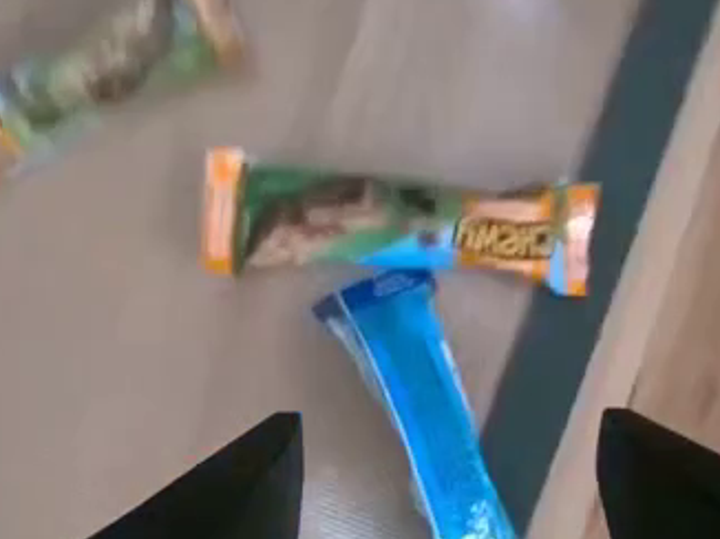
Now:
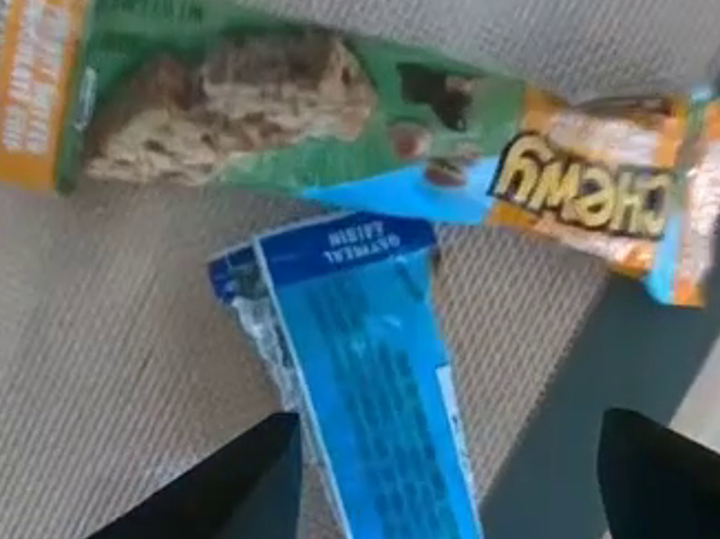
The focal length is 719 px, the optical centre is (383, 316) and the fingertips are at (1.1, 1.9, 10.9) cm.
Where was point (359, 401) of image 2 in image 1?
[402, 365]
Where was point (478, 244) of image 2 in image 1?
[456, 277]
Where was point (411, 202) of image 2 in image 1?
[415, 258]
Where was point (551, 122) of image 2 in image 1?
[479, 206]
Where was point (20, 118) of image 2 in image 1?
[216, 239]
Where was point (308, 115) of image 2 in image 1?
[357, 219]
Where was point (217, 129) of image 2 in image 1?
[311, 231]
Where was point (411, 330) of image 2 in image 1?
[425, 325]
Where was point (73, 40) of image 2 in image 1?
[237, 199]
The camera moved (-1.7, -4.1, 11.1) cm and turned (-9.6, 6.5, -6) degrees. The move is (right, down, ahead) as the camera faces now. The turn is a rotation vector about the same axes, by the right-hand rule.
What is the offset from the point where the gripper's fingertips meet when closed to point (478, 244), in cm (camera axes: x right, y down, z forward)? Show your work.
Match in image 1: (456, 277)
Lens distortion: small
Without the rotation = (456, 277) rotated by (9.6, -6.5, 6) degrees = (385, 158)
Disparity in x = 385 - 478 = -93 px
Pixels from centre = 385 - 383 = 2 px
Depth = (focal length * move right - pixels from centre * move ahead) / disparity = (719 * (-1.7) - 2 * 11.1) / (-93) = (-1222.3 - 22.2) / (-93) = -1244.5 / (-93) = 13.4 cm
Right of the camera = (x - centre x) * depth / focal length = (478 - 383) * 13.4 / 719 = 1.8 cm
Down from the camera = (y - centre y) * depth / focal length = (244 - 316) * 13.4 / 719 = -1.3 cm
Offset = (right, down, depth) - fingertips = (1.8, -1.3, 13.4) - (1.1, 1.9, 10.9) = (0.7, -3.2, 2.5) cm
Between the fingers? no
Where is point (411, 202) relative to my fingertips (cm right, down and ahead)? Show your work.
Match in image 1: (415, 258)
Lens distortion: small
Without the rotation = (415, 258) rotated by (9.6, -6.5, 6) degrees = (346, 133)
Disparity in y = 133 - 202 = -69 px
Pixels from centre = 133 - 316 = -183 px
Depth = (focal length * move down - pixels from centre * move ahead) / disparity = (719 * (-4.1) - (-183) * 11.1) / (-69) = (-2947.9 - (-2031.3)) / (-69) = -916.6 / (-69) = 13.3 cm
Right of the camera = (x - centre x) * depth / focal length = (411 - 383) * 13.3 / 719 = 0.5 cm
Down from the camera = (y - centre y) * depth / focal length = (202 - 316) * 13.3 / 719 = -2.1 cm
Offset = (right, down, depth) - fingertips = (0.5, -2.1, 13.3) - (1.1, 1.9, 10.9) = (-0.6, -4.0, 2.4) cm
Between the fingers? no
